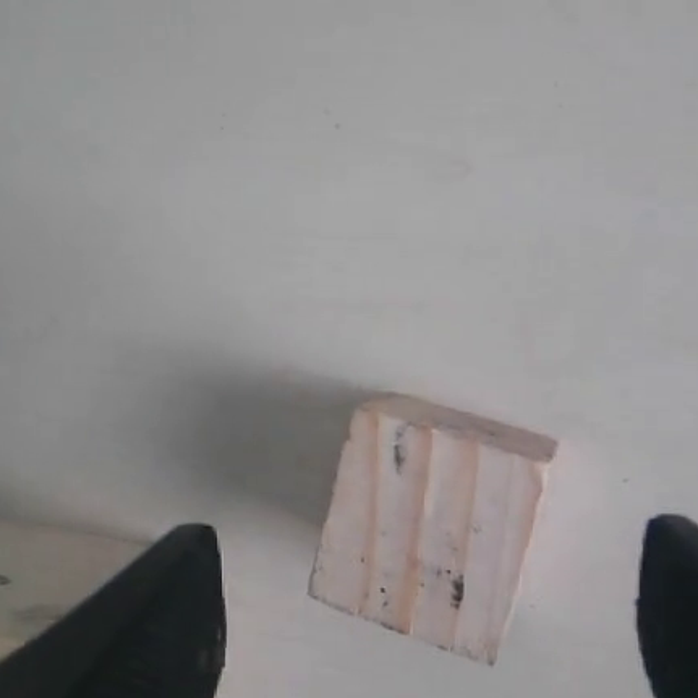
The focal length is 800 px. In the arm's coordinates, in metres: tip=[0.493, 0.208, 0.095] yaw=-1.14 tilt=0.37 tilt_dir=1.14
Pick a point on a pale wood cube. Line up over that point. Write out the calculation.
Pale wood cube: pixel (426, 538)
Going straight down, the gripper lands at: (493, 480)
Offset right in the image: about -0.016 m
Offset up in the image: about -0.015 m
Image right, in the arm's axes = (cos(yaw), sin(yaw)) = (cos(-1.14), sin(-1.14)) = (0.418, -0.909)
Image up, in the arm's axes = (-sin(yaw), cos(yaw)) = (0.909, 0.418)
Move = offset right * image right + offset up * image up = -0.016 * (0.418, -0.909) + (-0.015) * (0.909, 0.418) = (-0.020, 0.008) m
New position = tip + move = (0.493, 0.208) + (-0.020, 0.008) = (0.473, 0.216) m
Distance to move = sqrt((-0.020)^2 + 0.008^2) = 0.022 m
Already lined up (within 0.02 m)? 0.022 >= 0.02, so no
